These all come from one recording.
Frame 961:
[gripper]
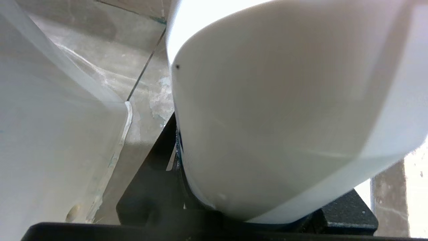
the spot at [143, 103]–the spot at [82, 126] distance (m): 0.11
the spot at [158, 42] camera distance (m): 0.37
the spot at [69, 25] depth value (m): 0.35
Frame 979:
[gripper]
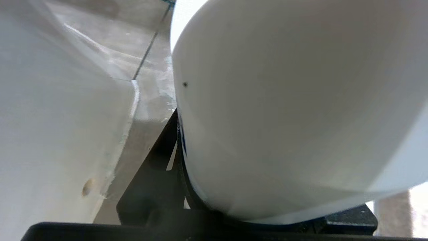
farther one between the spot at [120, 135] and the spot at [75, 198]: spot at [120, 135]
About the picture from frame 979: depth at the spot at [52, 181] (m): 0.19
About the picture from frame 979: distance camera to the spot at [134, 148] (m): 0.29
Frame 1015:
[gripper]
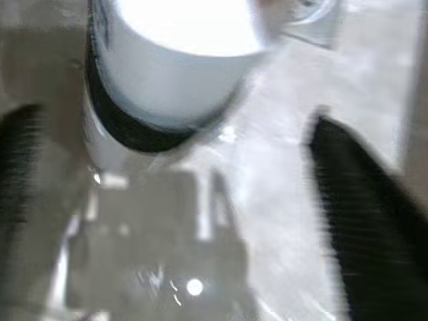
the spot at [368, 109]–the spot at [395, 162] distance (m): 0.04
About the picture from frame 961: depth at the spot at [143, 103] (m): 0.32
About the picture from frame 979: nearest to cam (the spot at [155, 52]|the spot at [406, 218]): spot at [406, 218]
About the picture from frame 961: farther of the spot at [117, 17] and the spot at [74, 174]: spot at [117, 17]
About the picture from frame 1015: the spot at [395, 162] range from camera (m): 0.39
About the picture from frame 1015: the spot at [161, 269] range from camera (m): 0.33
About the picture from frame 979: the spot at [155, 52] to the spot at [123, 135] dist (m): 0.14
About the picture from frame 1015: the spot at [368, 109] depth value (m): 0.39
